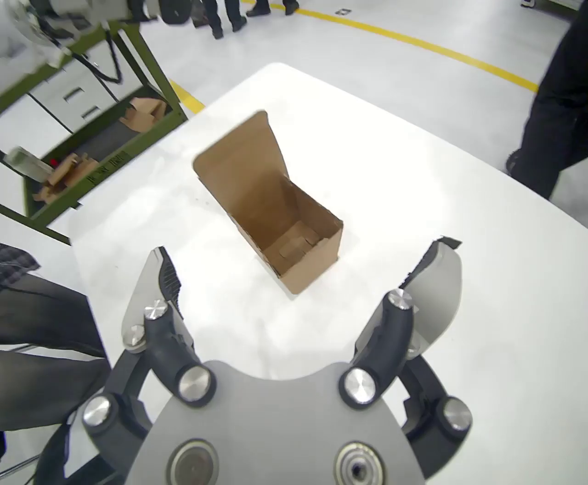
Which would the camera see as farther away: point 166,227 or point 345,100? Tell me briefly.
Answer:
Point 345,100 is the farther one.
What's the as-the-crow-flies distance from point 482,275 to point 166,227? No need to be exact. Tell me briefly.
Answer:
I get 46 cm.
Checking: how far is point 365,232 from my camera right now? No need to be exact. Tell me briefly.
Answer:
The camera is 31 cm from point 365,232.
